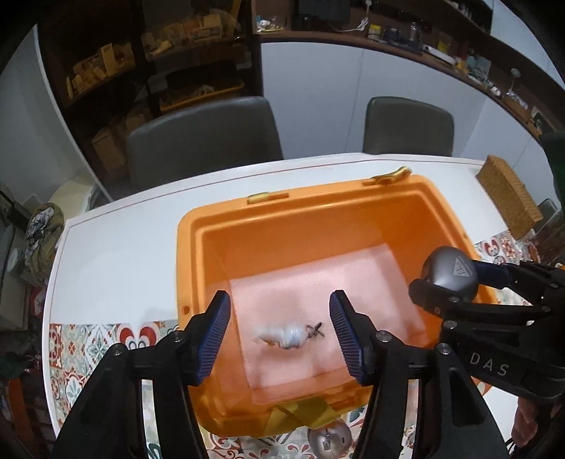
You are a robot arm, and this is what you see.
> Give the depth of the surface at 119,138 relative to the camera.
73.7 cm
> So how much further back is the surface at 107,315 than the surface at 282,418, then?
16.9 cm
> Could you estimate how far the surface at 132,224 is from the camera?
37.1 cm
